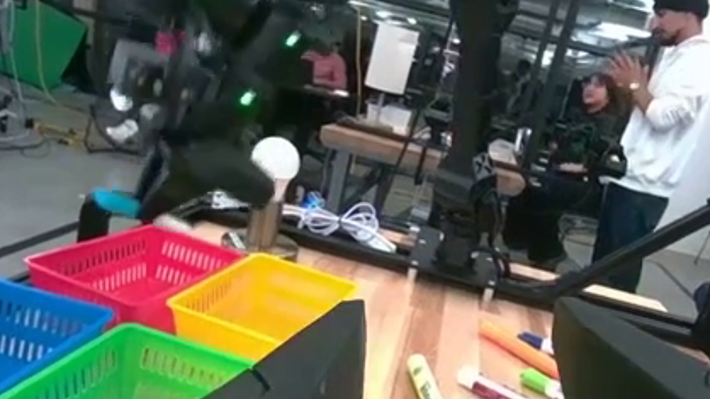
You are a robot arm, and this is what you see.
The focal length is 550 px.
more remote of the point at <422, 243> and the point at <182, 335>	point at <422, 243>
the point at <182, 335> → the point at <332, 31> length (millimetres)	279
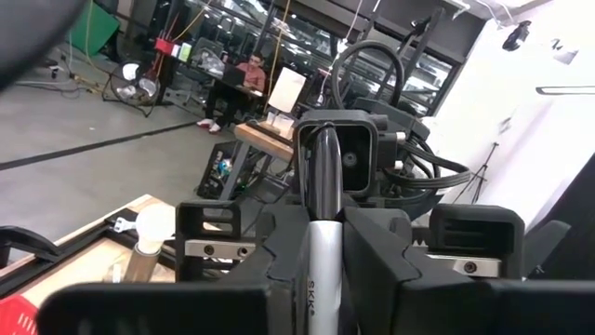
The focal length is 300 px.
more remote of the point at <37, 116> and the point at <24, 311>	point at <37, 116>
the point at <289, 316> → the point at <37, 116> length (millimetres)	3620
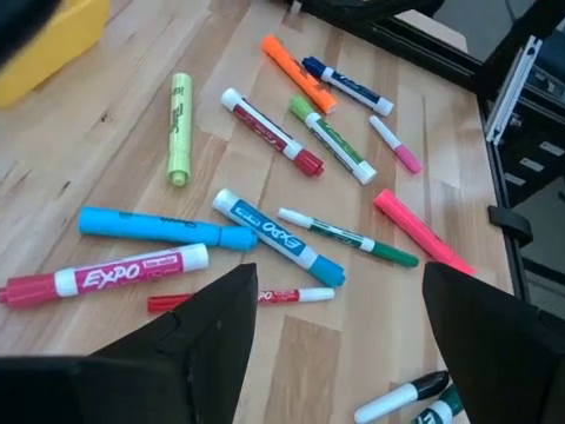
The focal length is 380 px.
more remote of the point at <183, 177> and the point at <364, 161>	point at <364, 161>
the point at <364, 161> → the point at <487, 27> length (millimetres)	3187
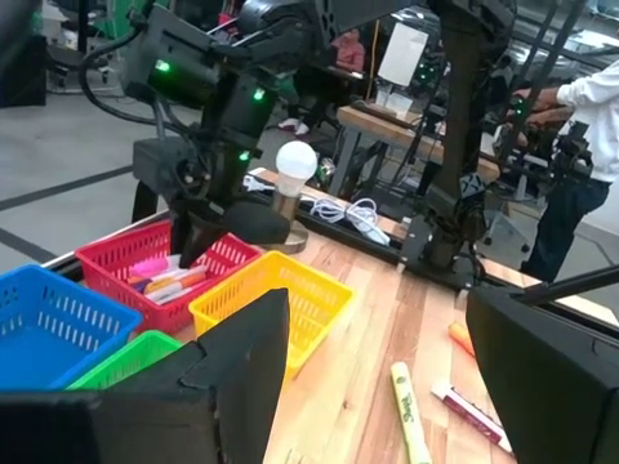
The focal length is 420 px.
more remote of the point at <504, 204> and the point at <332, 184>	point at <504, 204>
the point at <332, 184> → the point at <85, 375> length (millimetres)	1997
